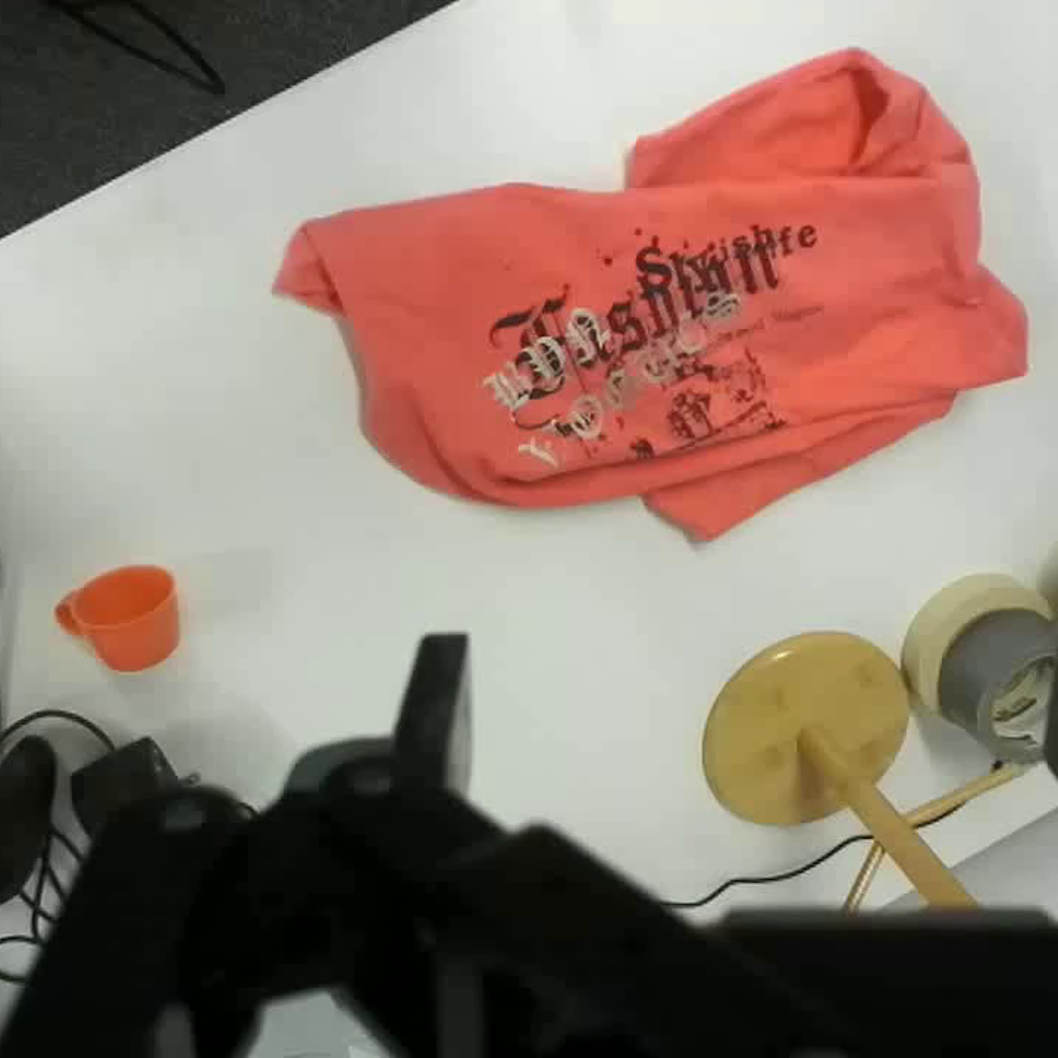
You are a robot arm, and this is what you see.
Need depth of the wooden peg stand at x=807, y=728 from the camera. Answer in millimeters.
That's 797 mm.
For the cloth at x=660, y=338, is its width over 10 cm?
Yes.
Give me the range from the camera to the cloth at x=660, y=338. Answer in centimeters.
It's about 65.6 cm away.
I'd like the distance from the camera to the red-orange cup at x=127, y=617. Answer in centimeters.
62.9 cm from the camera.
